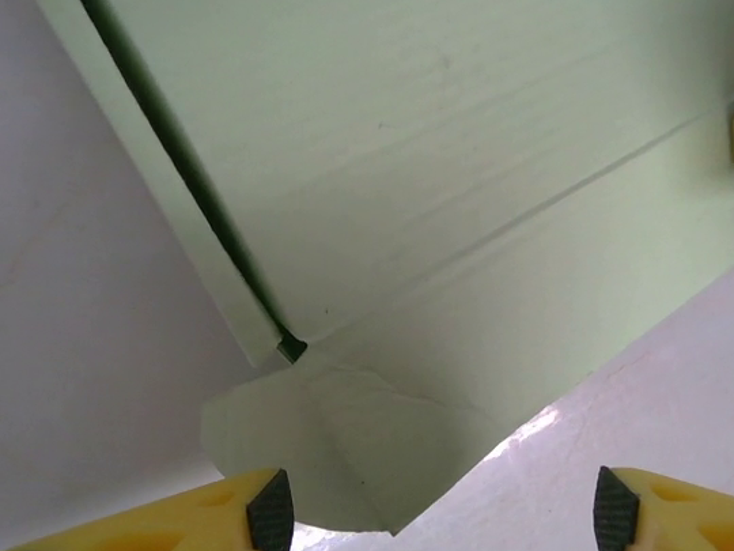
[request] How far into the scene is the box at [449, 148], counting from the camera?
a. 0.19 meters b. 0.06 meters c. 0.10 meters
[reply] c.
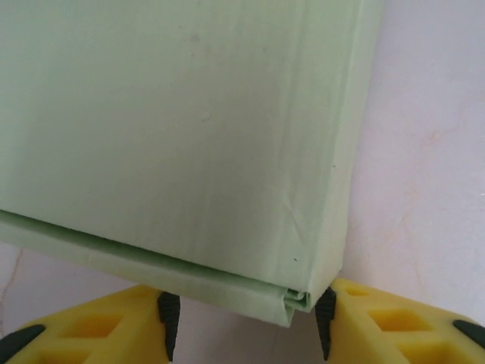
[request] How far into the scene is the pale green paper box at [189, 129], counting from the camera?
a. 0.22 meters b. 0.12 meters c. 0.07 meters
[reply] c.
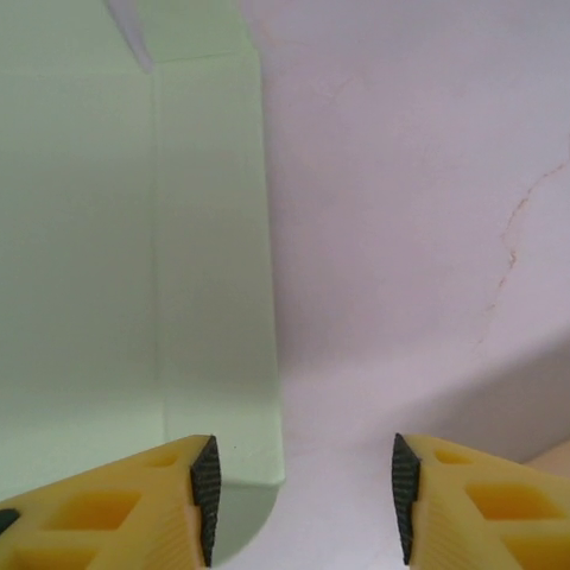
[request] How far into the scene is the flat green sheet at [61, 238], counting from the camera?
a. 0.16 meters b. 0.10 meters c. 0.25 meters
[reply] a.
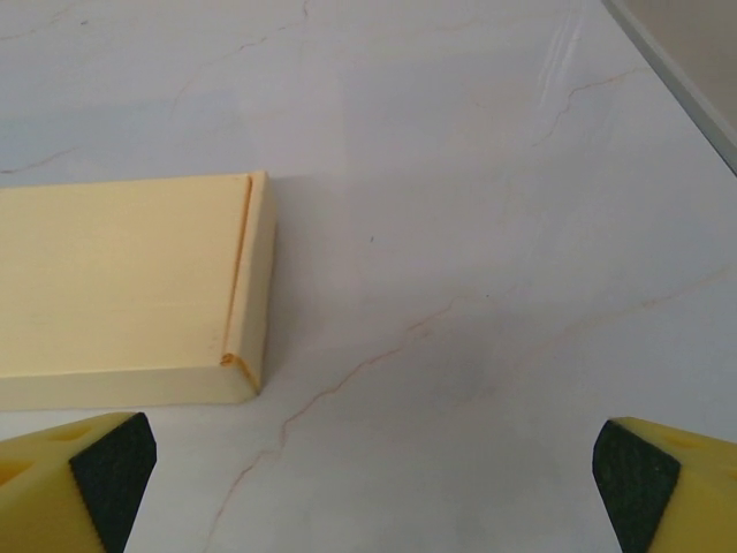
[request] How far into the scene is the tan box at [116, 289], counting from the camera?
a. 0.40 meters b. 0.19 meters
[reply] b.
